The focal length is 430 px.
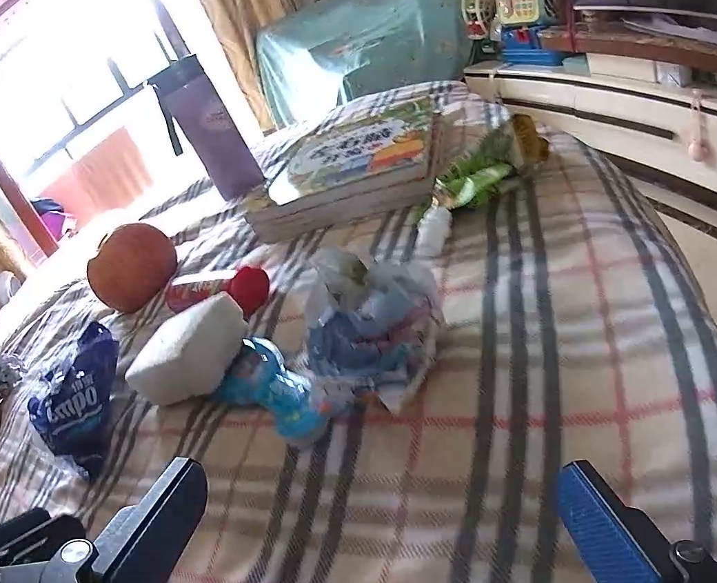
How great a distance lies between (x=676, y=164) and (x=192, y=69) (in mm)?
1115

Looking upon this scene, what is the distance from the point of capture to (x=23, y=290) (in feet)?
5.508

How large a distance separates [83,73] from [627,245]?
413.9cm

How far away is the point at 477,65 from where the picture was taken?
1.500m

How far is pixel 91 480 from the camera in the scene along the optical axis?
0.214 m

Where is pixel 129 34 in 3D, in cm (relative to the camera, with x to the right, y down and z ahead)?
(-199.2, -229.4, 280.2)

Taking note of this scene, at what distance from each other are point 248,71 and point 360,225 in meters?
2.245

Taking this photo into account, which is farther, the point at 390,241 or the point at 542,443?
the point at 390,241

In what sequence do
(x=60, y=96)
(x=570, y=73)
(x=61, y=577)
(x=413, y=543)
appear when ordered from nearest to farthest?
(x=61, y=577) < (x=413, y=543) < (x=570, y=73) < (x=60, y=96)

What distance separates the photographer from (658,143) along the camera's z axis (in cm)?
88.2

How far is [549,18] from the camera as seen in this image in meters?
1.116

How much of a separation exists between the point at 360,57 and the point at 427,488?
5.639 ft

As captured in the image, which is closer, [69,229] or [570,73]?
[570,73]

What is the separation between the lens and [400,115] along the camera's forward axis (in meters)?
0.414

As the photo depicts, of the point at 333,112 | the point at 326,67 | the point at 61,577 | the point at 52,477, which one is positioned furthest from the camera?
the point at 326,67

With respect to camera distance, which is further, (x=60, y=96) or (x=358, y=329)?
(x=60, y=96)

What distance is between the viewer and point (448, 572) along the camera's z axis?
0.110 meters

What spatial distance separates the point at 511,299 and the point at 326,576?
0.143 metres

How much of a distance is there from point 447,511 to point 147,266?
35.6 centimetres

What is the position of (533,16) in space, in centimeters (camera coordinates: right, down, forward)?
(57.2, -96.3, 114.2)

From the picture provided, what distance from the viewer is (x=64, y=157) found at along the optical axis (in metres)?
3.018

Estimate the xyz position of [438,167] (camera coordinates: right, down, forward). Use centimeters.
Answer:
(5.9, -9.5, 30.8)

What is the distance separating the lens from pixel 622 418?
0.406 feet
